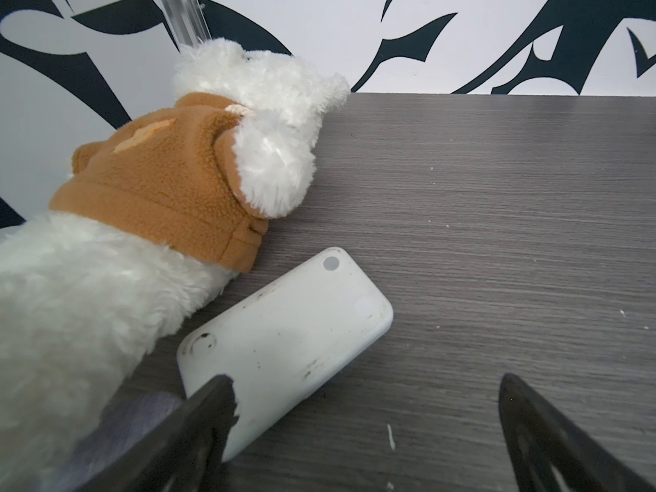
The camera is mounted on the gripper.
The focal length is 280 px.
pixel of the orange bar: not in this picture
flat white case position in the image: (285, 332)
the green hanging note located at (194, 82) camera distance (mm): not in view
